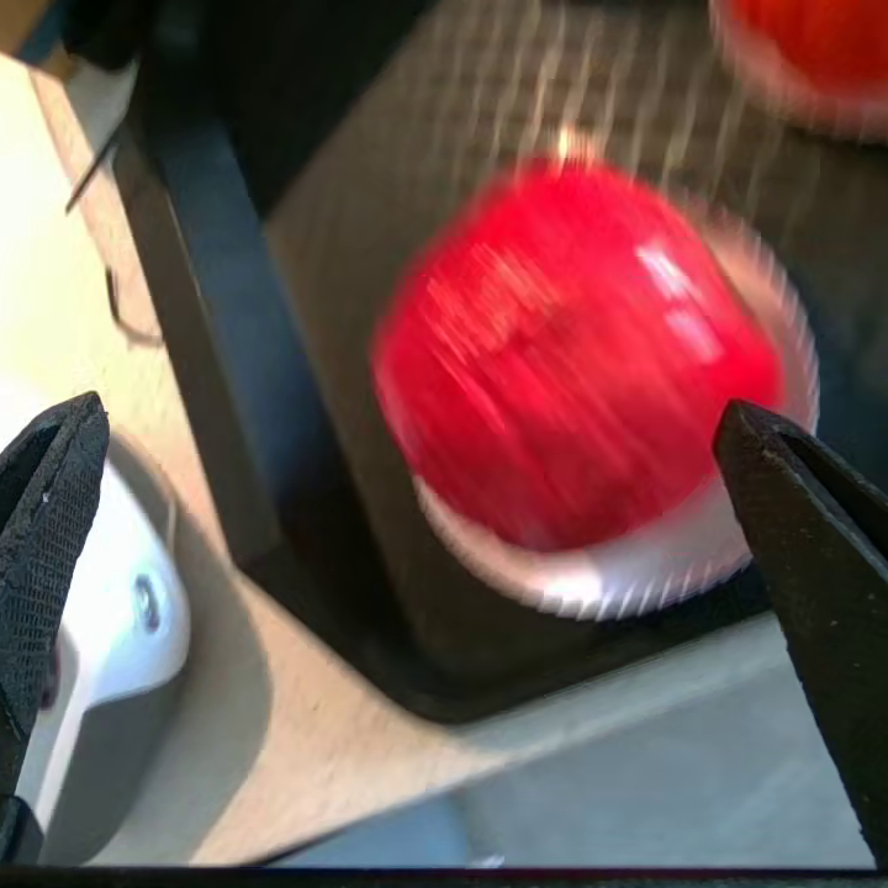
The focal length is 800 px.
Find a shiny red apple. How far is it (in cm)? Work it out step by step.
Position in the image: (574, 343)
Edge pixels: (435, 493), (699, 236)
Size in pixels = sqrt((699 - 435)^2 + (493 - 236)^2) = 368 px
Physical size ≈ 6.7 cm
Depth = focal length * physical size / size in pixels = 800 * 6.7 / 368 = 14.6 cm
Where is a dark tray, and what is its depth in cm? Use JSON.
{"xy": [332, 115], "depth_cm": 27.2}
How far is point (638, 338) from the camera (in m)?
0.133
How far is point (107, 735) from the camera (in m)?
0.277
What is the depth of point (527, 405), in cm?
14.0
